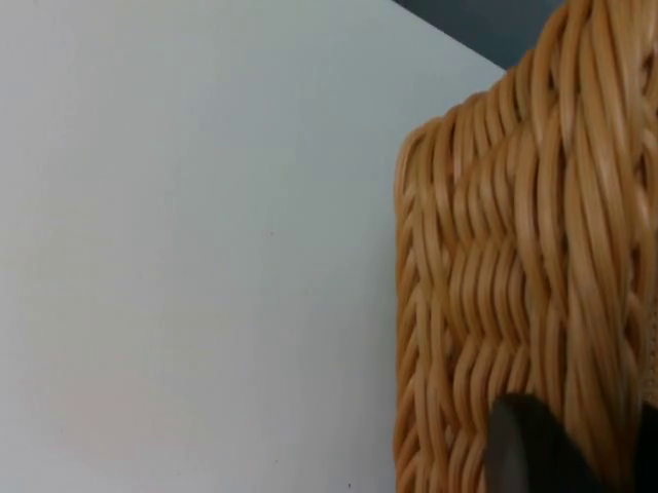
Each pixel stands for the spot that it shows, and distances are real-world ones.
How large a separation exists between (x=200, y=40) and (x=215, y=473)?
16.4 cm

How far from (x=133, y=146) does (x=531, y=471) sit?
18.5 centimetres

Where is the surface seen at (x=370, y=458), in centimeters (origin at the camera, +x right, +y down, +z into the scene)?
(1.6, 8.7, 27.6)

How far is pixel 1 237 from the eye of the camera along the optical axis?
193mm

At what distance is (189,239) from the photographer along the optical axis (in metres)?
0.23

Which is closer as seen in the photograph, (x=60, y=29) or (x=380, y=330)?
(x=60, y=29)

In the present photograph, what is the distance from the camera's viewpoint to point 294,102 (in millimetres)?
273

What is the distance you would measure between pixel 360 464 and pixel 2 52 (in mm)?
205

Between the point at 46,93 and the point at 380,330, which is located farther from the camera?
the point at 380,330

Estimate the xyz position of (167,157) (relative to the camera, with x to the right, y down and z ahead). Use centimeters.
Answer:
(-6.1, -3.7, 23.1)

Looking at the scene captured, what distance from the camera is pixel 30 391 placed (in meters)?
0.19

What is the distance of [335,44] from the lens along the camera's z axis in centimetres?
29.2

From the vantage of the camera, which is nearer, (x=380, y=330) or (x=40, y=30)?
(x=40, y=30)

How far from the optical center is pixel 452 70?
1.137 feet

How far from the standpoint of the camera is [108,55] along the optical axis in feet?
0.73

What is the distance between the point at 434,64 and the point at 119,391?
0.758 feet

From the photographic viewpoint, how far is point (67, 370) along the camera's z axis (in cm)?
20.1

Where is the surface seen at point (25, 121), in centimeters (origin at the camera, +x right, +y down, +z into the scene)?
(-9.7, -4.3, 20.2)

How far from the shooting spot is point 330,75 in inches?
11.34

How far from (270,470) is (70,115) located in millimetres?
147

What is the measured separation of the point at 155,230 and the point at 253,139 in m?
0.06
